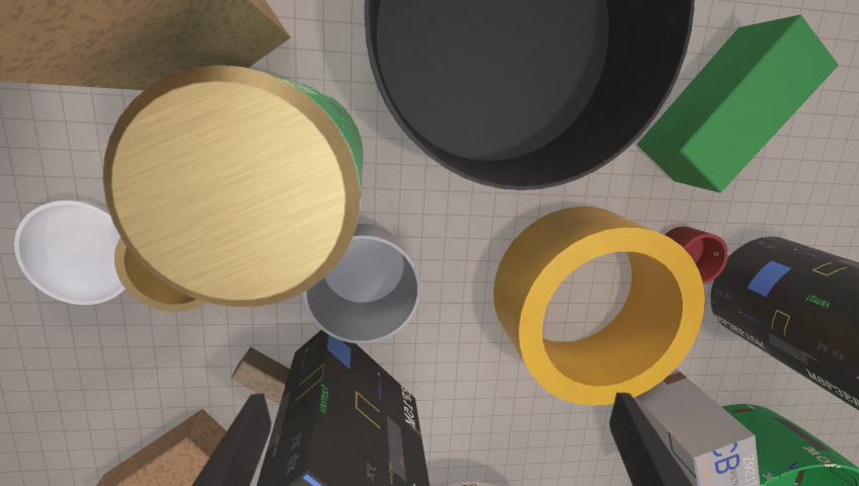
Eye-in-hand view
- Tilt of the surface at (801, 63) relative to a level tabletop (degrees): 0
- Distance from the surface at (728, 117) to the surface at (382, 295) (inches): 7.7
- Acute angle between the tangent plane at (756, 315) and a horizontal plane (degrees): 90
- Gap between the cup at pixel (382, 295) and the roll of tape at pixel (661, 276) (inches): 2.0
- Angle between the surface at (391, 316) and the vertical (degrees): 4
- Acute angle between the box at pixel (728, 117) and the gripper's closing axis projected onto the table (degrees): 50
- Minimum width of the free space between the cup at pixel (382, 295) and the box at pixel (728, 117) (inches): 5.5
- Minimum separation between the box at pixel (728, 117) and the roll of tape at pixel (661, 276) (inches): 1.3
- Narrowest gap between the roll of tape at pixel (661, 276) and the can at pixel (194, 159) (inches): 3.7
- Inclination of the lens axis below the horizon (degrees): 72
